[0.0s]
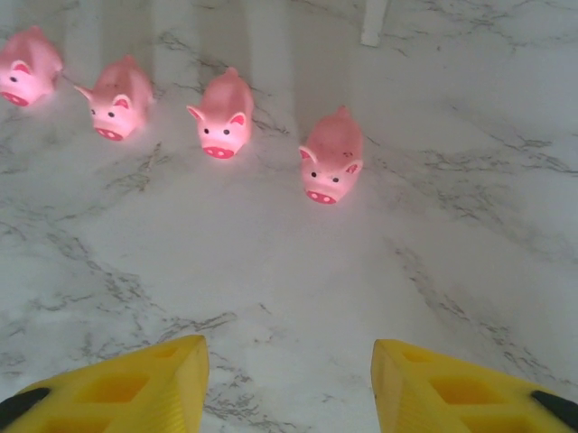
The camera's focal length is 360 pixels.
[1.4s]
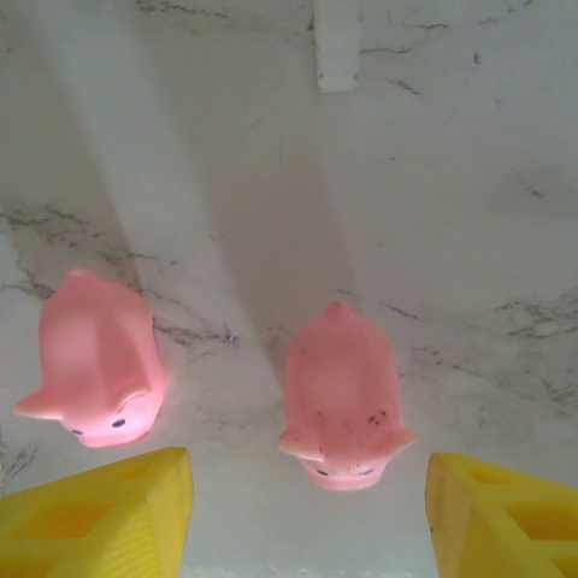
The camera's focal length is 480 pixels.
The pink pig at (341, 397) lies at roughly 0.115 m from the camera.
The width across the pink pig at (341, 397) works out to 0.037 m.
